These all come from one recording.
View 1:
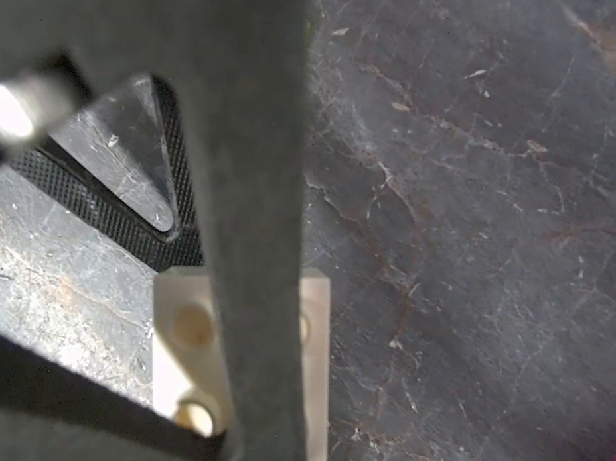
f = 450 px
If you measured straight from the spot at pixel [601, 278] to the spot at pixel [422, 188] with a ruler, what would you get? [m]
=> 0.065 metres
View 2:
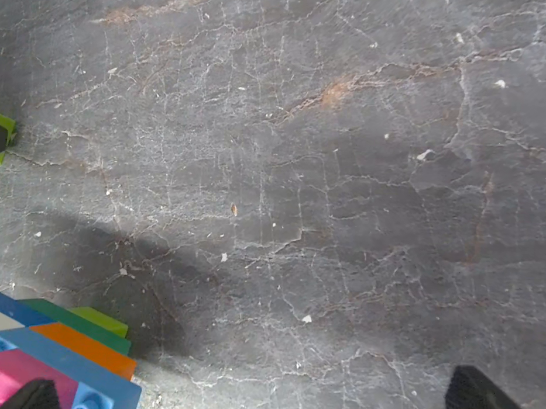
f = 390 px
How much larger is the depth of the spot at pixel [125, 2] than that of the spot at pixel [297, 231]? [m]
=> 0.059 metres
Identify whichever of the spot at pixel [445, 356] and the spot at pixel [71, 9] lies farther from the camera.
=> The spot at pixel [71, 9]
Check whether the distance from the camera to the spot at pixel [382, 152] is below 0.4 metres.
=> Yes
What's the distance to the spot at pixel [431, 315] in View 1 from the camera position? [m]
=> 0.164 metres
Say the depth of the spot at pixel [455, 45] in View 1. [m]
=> 0.173 metres
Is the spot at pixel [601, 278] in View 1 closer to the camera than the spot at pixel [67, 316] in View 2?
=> Yes
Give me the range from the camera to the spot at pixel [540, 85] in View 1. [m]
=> 0.174 metres
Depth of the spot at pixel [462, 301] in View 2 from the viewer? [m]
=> 0.184 metres
